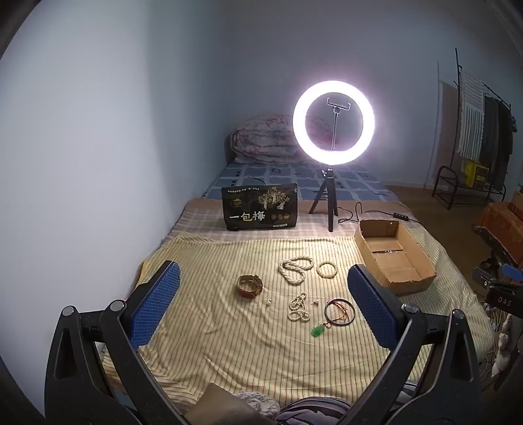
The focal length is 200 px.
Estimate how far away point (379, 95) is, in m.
1.492
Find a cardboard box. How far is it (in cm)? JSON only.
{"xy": [395, 259], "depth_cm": 48.5}
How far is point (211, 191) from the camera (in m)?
0.999
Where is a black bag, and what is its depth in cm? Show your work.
Location: (249, 207)
Edge pixels: (223, 209), (297, 205)
Span in pixels = √((297 - 223)² + (209 - 205)²) = 74 px
Physical span ≈ 23.6 cm
Distance from the camera = focal length × physical span / span in pixels = 200 × 23.6 / 74 = 63.8 cm
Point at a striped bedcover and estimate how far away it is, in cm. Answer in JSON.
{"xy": [226, 340], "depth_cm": 32.2}
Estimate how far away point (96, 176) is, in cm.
31.7
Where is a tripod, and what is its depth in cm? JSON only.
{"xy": [327, 183], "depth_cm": 63.8}
